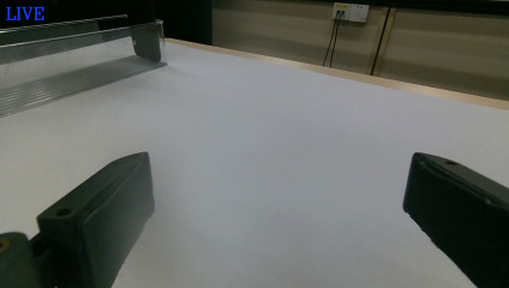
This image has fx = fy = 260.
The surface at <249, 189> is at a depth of 21 centimetres.
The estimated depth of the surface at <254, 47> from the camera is 171 centimetres.
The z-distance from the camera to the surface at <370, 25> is 133 centimetres.
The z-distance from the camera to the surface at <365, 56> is 141 centimetres.
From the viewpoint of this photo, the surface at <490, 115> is 31 centimetres away.
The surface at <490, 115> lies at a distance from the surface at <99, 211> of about 41 centimetres.
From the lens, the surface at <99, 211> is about 6 centimetres away.
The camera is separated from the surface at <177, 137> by 27 centimetres.
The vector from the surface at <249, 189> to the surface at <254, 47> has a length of 164 centimetres.
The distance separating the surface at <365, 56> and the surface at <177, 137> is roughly 141 centimetres.
